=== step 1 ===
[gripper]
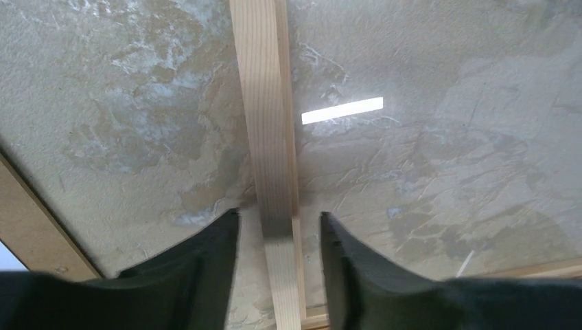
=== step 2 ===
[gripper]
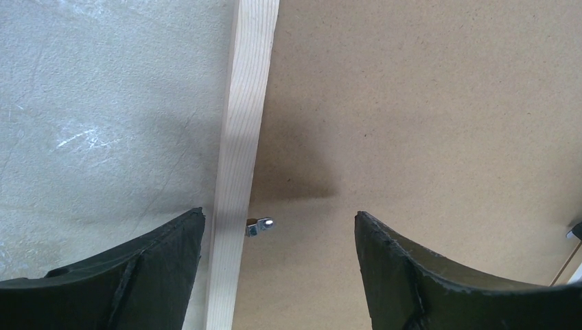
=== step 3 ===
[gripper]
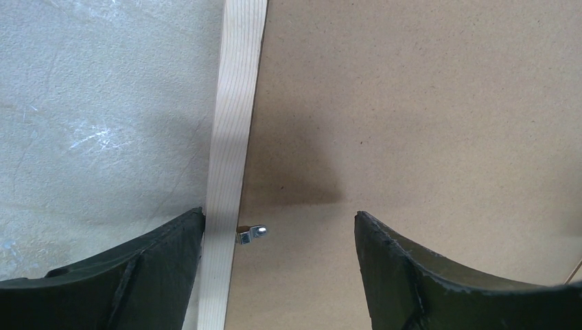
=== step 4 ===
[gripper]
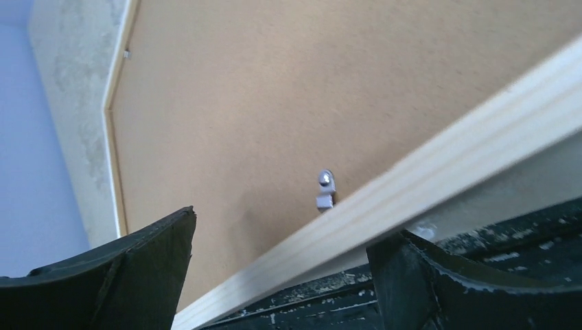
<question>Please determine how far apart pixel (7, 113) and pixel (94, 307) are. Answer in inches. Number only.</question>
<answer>29</answer>
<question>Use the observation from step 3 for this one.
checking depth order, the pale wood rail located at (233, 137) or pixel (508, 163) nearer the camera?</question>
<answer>pale wood rail located at (233, 137)</answer>
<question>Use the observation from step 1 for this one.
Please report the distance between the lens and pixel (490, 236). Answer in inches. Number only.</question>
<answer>8</answer>
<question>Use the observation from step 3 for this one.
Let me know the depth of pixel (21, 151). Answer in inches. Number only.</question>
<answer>5</answer>
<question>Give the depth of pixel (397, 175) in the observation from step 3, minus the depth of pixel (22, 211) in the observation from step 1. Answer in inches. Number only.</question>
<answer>2</answer>
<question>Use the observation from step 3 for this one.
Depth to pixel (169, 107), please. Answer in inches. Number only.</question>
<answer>5</answer>
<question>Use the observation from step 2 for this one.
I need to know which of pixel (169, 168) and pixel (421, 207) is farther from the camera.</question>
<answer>pixel (421, 207)</answer>
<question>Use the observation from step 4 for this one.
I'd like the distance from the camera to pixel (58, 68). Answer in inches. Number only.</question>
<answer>22</answer>
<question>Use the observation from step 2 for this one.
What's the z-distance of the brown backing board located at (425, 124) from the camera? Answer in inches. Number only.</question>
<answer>7</answer>
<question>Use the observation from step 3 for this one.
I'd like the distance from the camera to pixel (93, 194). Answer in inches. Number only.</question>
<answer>5</answer>
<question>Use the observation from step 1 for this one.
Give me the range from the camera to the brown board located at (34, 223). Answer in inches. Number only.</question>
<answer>5</answer>
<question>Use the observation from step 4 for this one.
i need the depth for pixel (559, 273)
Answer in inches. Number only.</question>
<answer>6</answer>
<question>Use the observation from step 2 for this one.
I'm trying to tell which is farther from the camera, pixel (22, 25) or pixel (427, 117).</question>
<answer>pixel (427, 117)</answer>
